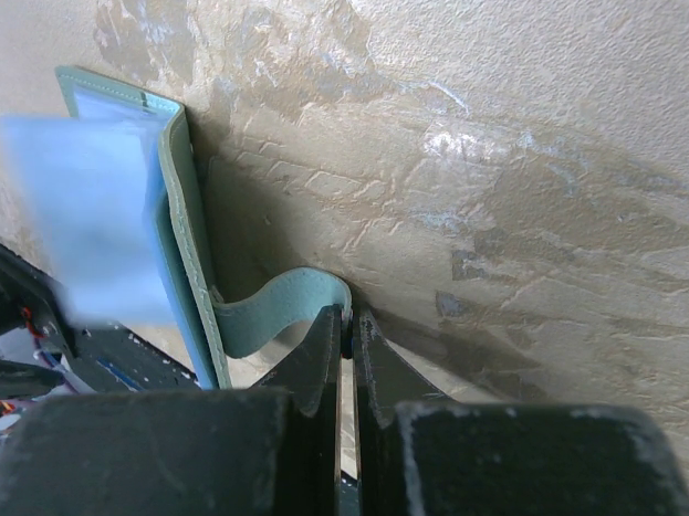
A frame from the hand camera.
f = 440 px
Measured in 3D, the distance from the spot at (557, 218) to the spot at (250, 313) is 5 inches.
Measured in 3D, the distance from the spot at (529, 302) to the spot at (338, 69) is 3 inches.
Measured in 3D, the distance from the spot at (251, 144) to the spot at (435, 291) is 3 inches.
The camera sees the spot at (251, 144) at a depth of 6 inches.
